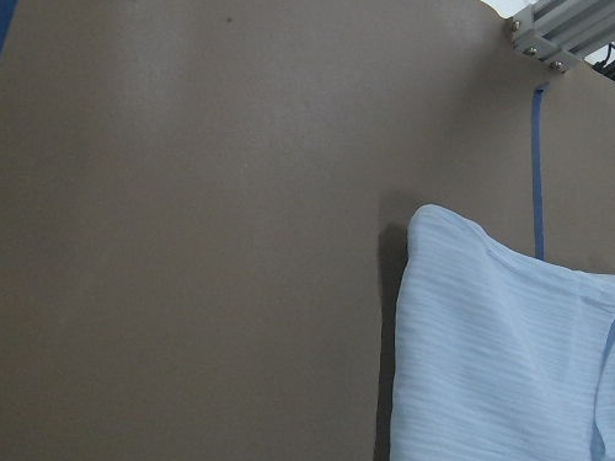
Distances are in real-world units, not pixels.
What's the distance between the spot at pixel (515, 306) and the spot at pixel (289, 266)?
0.181 m
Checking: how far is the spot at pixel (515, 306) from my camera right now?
0.417 m
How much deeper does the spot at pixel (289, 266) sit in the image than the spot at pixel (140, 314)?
0.050 m
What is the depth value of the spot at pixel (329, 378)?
0.335 m
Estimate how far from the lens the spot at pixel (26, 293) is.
0.267 m
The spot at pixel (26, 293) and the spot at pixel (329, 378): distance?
0.170 m
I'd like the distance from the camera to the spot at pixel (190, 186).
0.322 m
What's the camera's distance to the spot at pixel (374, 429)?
0.341 m
